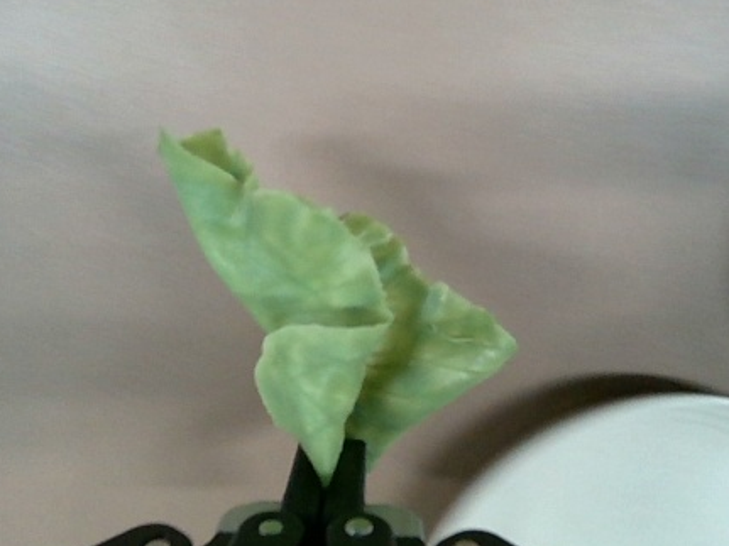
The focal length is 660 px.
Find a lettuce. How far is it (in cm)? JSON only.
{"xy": [372, 345], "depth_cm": 14.5}
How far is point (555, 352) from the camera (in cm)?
25.7
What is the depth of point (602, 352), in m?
0.26
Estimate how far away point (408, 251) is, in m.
0.24
